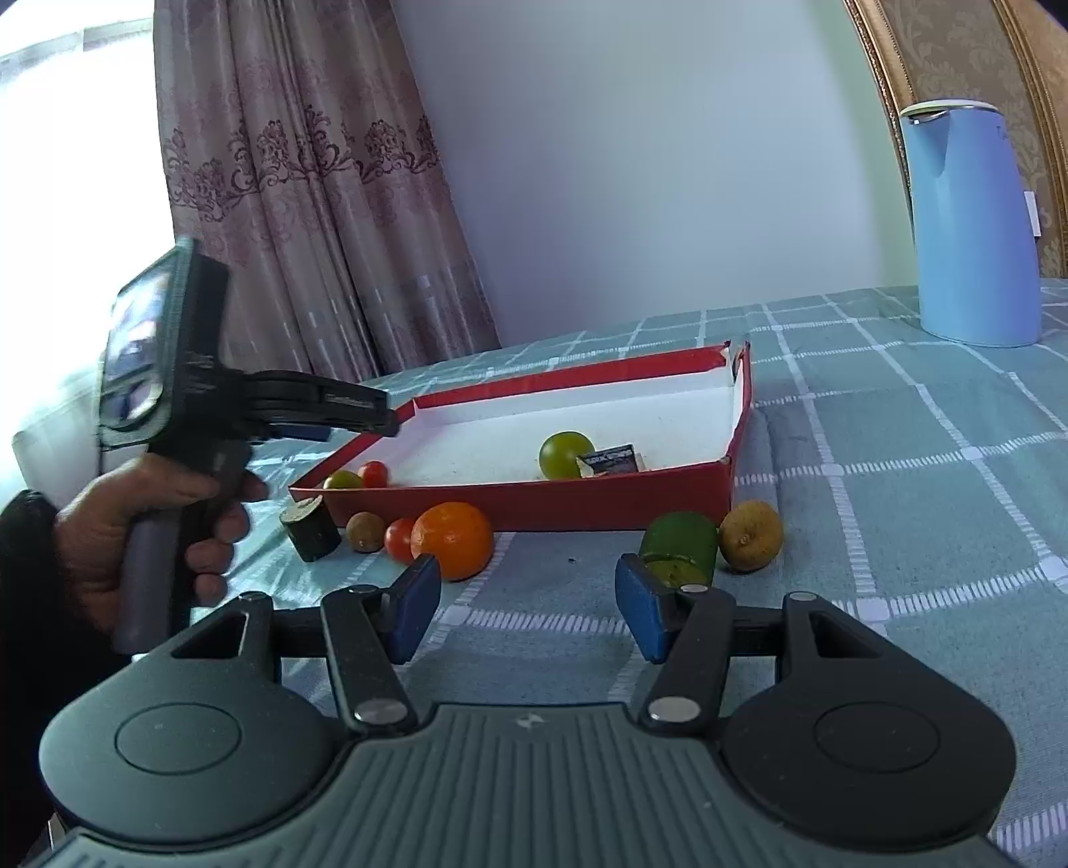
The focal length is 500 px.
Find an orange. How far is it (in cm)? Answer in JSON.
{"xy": [451, 539], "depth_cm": 24.2}
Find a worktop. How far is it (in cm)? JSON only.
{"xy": [901, 509], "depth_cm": 18.6}
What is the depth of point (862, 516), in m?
0.19
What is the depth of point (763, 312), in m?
0.58
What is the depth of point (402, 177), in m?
1.28
